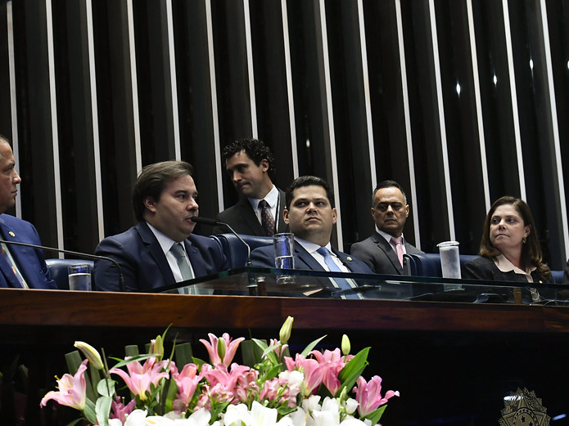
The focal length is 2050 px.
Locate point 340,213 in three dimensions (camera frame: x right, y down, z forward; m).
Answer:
(0.30, 0.00, 11.07)

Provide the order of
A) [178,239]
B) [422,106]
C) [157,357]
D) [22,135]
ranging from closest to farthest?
[157,357] < [178,239] < [22,135] < [422,106]

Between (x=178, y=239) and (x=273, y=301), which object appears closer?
(x=273, y=301)

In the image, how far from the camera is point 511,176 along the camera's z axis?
463 inches

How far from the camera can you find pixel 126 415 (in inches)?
108

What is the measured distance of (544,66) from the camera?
1197 cm

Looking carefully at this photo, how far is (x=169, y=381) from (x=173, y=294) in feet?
1.79

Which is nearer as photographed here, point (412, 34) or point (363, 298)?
point (363, 298)

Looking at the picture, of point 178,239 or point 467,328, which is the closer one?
point 467,328

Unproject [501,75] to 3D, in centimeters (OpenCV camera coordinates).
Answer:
(125, -79, 1183)

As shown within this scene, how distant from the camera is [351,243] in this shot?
36.2 feet

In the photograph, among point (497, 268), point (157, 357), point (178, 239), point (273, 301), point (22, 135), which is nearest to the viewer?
point (157, 357)

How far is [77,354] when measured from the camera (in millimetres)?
2979

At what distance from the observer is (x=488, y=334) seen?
4248 mm

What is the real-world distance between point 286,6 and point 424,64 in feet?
3.23

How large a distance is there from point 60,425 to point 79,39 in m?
6.84

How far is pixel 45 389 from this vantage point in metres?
3.21

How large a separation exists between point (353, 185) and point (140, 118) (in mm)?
1526

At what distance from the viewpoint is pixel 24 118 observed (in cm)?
959

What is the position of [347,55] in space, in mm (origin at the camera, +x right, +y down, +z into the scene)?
(345, -866, 11248)

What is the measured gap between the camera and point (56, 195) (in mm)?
9492

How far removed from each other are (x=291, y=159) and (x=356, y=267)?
3.44 metres

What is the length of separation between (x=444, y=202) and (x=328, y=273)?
7.78 metres
